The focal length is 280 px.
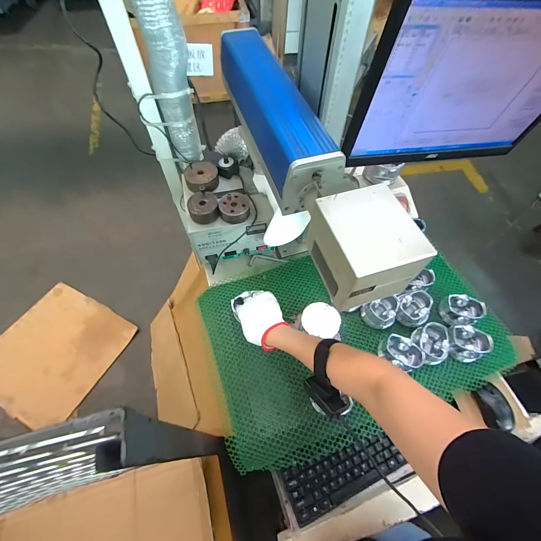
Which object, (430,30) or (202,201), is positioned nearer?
(430,30)

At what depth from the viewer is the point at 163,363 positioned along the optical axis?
4.013 feet

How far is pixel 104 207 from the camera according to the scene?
166.8 centimetres

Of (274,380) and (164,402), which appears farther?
(164,402)

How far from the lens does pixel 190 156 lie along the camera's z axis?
0.766 metres

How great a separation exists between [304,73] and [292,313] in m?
0.487

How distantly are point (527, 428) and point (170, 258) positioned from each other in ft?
5.538

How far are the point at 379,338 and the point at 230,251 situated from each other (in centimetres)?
43.1

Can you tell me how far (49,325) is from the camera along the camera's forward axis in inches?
55.53

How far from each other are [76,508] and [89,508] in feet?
0.110

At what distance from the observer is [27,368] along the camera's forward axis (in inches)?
51.28

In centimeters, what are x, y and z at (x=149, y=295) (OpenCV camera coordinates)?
(-72.0, 15.2, 167.5)

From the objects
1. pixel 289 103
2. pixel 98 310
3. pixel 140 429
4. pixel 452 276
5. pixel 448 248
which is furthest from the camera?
pixel 448 248

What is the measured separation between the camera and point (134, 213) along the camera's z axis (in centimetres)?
167.0

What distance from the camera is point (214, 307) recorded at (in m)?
0.687

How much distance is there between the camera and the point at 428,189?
2.056m

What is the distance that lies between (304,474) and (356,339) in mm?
302

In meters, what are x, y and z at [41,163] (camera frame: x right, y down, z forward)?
(-1.685, -0.788, 2.068)

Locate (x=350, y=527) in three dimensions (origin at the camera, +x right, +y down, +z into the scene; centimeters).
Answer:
(15.4, 49.6, 54.4)

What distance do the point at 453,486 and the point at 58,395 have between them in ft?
5.089

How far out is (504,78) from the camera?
19.92 inches

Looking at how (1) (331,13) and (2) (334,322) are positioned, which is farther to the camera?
(2) (334,322)

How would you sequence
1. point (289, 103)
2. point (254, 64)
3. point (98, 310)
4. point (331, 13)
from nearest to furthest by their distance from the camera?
point (331, 13), point (289, 103), point (254, 64), point (98, 310)
